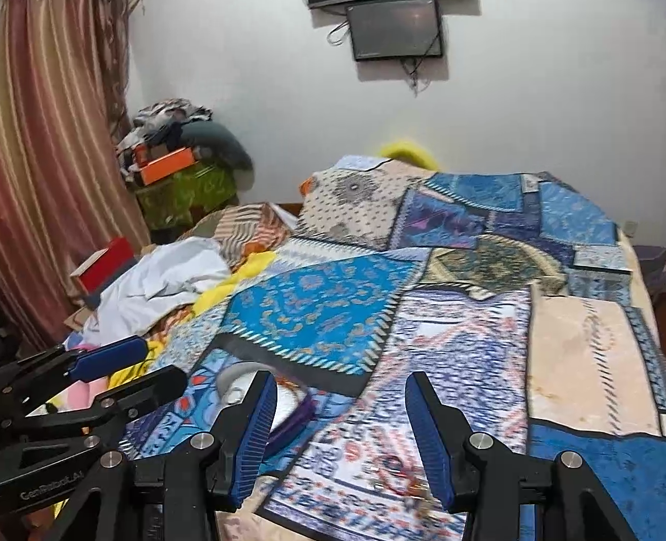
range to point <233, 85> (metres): 1.510
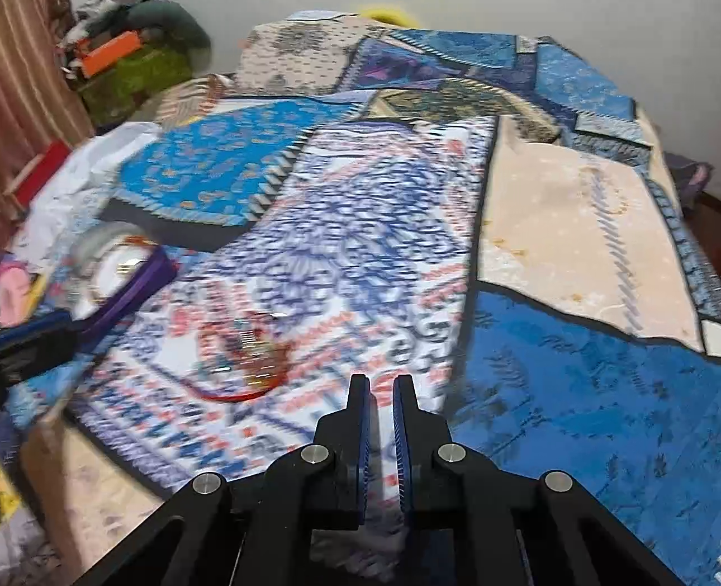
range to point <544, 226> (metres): 0.195
